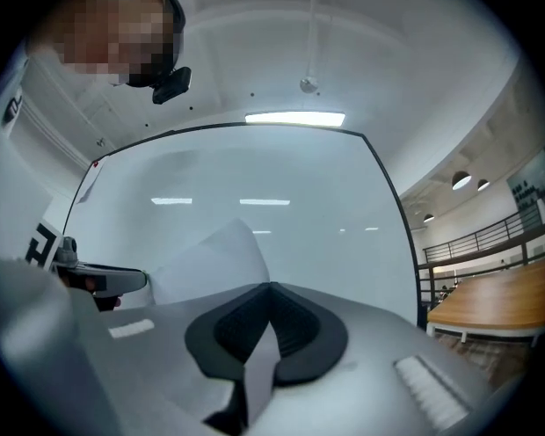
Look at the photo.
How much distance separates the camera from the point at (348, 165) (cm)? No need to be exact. 31 cm
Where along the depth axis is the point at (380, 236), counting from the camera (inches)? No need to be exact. 10 in
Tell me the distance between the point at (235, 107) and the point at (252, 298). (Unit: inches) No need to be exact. 101 in
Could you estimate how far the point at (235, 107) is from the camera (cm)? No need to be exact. 176 cm
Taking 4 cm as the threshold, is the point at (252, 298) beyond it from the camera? yes
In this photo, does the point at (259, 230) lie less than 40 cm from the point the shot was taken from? yes
